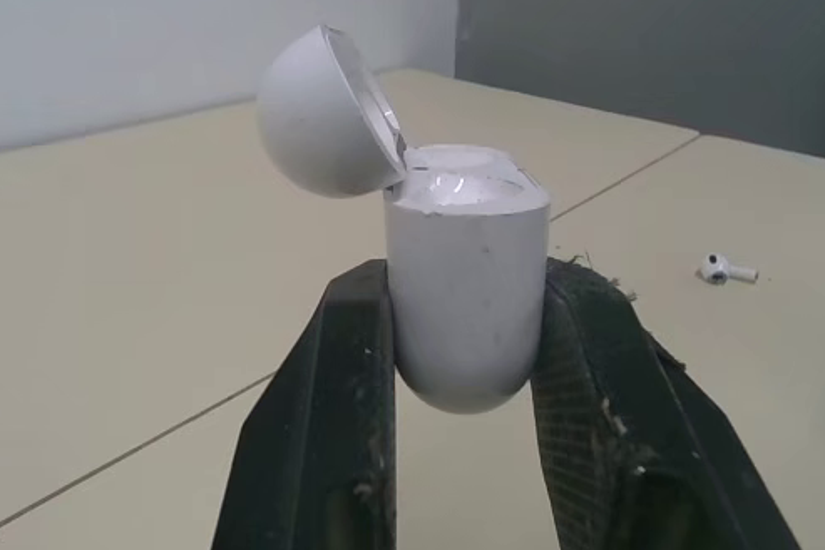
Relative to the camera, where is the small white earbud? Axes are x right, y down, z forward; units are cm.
[16.2, 2.4, 34.6]
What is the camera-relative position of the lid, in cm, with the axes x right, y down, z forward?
[-0.9, -1.2, 7.4]
